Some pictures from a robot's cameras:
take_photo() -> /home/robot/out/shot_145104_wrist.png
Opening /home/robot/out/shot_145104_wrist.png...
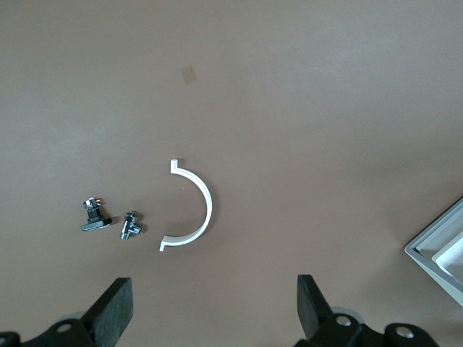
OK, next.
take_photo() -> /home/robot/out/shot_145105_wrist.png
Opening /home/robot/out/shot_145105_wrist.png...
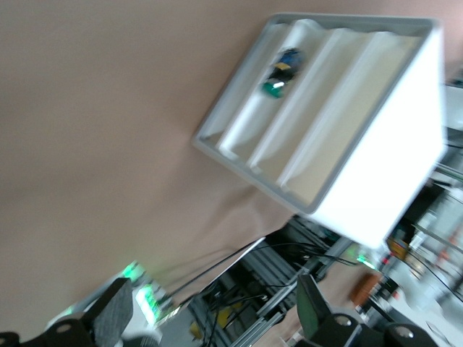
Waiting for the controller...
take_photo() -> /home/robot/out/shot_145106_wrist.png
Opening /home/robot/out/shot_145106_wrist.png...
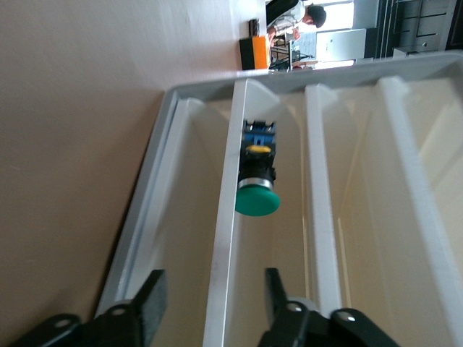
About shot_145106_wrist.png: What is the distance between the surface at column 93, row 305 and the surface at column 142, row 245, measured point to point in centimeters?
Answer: 5.0 cm
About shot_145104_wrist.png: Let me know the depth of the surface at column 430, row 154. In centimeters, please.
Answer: 54.1 cm
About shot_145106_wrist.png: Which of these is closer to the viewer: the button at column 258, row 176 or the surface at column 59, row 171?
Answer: the surface at column 59, row 171
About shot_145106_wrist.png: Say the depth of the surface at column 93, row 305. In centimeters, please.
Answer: 18.9 cm
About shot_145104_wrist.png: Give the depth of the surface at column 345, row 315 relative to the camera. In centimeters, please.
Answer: 10.7 cm
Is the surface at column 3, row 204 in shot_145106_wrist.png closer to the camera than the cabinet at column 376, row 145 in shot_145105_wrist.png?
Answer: yes
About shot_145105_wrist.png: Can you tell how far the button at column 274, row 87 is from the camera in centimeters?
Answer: 44.7 cm
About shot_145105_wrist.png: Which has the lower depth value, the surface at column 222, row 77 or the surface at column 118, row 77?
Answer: the surface at column 118, row 77
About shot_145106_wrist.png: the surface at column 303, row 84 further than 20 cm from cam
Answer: yes
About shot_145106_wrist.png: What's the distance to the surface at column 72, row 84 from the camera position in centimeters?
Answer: 17.3 cm
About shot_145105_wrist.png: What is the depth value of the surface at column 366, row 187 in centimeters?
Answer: 41.7 cm
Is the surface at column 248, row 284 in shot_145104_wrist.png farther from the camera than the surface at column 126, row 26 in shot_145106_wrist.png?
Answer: yes
